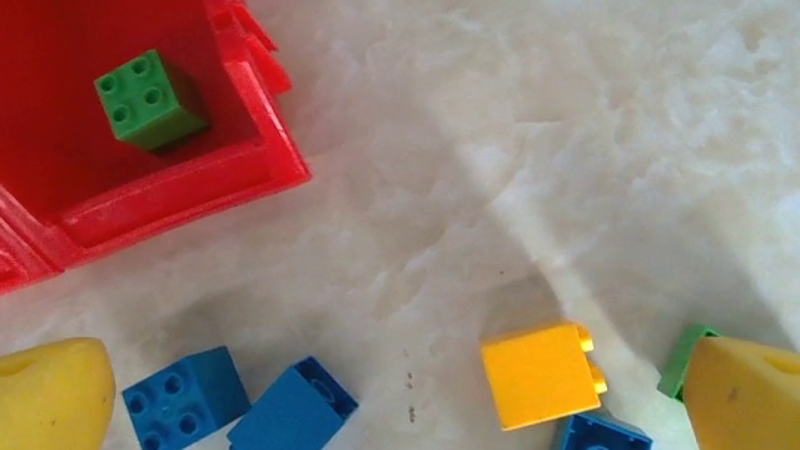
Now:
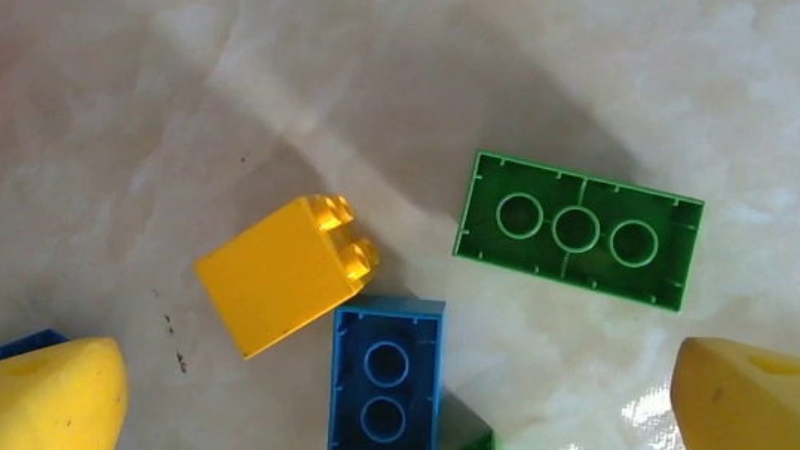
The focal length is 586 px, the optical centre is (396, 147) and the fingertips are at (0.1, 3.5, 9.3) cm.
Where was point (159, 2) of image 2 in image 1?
[465, 136]
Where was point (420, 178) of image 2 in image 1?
[635, 328]
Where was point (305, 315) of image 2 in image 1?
[557, 410]
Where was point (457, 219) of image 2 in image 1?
[661, 369]
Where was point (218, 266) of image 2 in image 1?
[501, 353]
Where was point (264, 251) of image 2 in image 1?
[539, 354]
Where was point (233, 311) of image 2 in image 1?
[505, 392]
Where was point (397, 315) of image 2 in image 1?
[618, 430]
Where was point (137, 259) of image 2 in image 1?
[397, 322]
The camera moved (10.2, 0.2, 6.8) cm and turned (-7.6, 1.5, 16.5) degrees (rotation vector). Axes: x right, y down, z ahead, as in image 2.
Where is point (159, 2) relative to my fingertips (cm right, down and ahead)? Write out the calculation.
In image 1: (465, 136)
Lens distortion: small
Corrected for the turn = (465, 136) rotated by (7.6, -1.5, -16.5) degrees = (433, 42)
Shift in x = 433 - 159 = 274 px
Pixels from centre = 433 - 396 = 37 px
Depth = (focal length × move right - pixels from centre × move ahead) / shift = (586 × 10.2 - 37 × 6.8) / 274 = (5977.2 - 251.6) / 274 = 5725.6 / 274 = 20.9 cm
Right of the camera = (x - centre x) × depth / focal length = (159 - 396) × 20.9 / 586 = -8.5 cm
Down from the camera = (y - centre y) × depth / focal length = (2 - 147) × 20.9 / 586 = -5.2 cm
From the fingertips = (right, down, depth) - fingertips = (-8.5, -5.2, 20.9) - (0.1, 3.5, 9.3) = (-8.6, -8.7, 11.6) cm
Between the fingers? no
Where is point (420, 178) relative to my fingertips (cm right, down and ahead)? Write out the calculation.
In image 1: (635, 328)
Lens distortion: small
Corrected for the turn = (635, 328) rotated by (7.6, -1.5, -16.5) degrees = (641, 176)
Shift in x = 641 - 420 = 221 px
Pixels from centre = 641 - 396 = 245 px
Depth = (focal length × move right - pixels from centre × move ahead) / shift = (586 × 10.2 - 245 × 6.8) / 221 = (5977.2 - 1666) / 221 = 4311.2 / 221 = 19.5 cm
Right of the camera = (x - centre x) × depth / focal length = (420 - 396) × 19.5 / 586 = 0.8 cm
Down from the camera = (y - centre y) × depth / focal length = (178 - 147) × 19.5 / 586 = 1.0 cm
From the fingertips = (right, down, depth) - fingertips = (0.8, 1.0, 19.5) - (0.1, 3.5, 9.3) = (0.7, -2.5, 10.2) cm
Between the fingers? no
